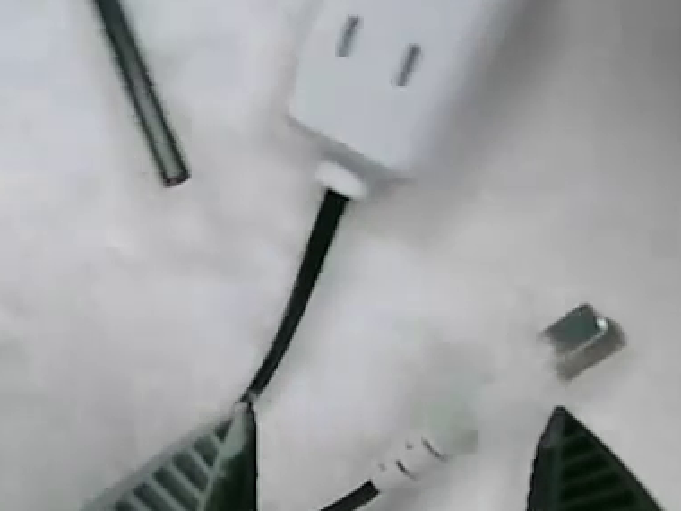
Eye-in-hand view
Distance (the spot at <131, 251>, the two-prong plug at <436, 441>) (centimetres) ... 7.7
the two-prong plug at <436, 441> range from camera (centimetres) ... 16.5
further back: the spot at <663, 15> or the spot at <49, 280> ... spot at <49, 280>
greater camera distance (the spot at <325, 169>, the spot at <606, 467>) ... spot at <325, 169>
the spot at <131, 251> depth estimate (centimetres) ... 17.6
the spot at <671, 431> depth (from camera) (centimetres) ... 15.5
